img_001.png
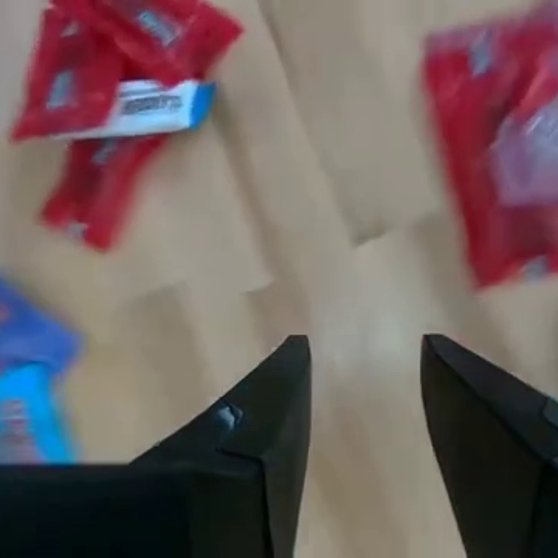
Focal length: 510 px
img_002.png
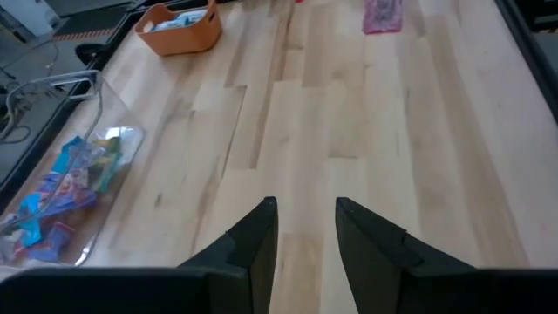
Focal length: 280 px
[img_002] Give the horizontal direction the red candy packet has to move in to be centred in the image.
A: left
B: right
A
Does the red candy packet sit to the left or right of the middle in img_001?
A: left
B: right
A
